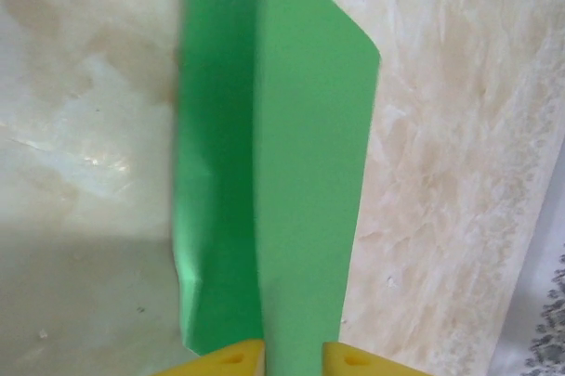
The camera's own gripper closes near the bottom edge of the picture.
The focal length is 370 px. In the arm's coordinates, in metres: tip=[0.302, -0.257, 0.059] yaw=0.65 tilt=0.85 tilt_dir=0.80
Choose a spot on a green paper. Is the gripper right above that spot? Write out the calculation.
Green paper: at (214, 201)
Where the gripper would land: (208, 306)
Gap right in the picture: about 0.005 m
Gap up in the picture: about 0.034 m
Picture right, in the arm's axes = (cos(yaw), sin(yaw)) = (cos(0.65), sin(0.65)) = (0.796, 0.605)
Picture up, in the arm's axes = (-sin(yaw), cos(yaw)) = (-0.605, 0.796)
Move = gap right * picture right + gap up * picture up = 0.005 * (0.796, 0.605) + 0.034 * (-0.605, 0.796) = (-0.017, 0.030) m
Target = tip + move = (0.302, -0.257) + (-0.017, 0.030) = (0.285, -0.227) m
Length of the move = sqrt((-0.017)^2 + 0.030^2) = 0.034 m
Lined up (within 0.02 m)? 0.034 >= 0.02, so no
